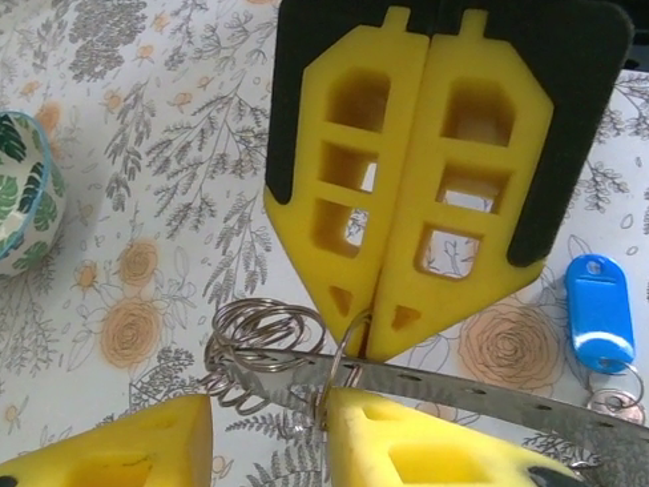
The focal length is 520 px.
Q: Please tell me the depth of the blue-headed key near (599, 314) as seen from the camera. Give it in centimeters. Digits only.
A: 20.1
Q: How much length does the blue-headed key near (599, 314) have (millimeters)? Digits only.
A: 48
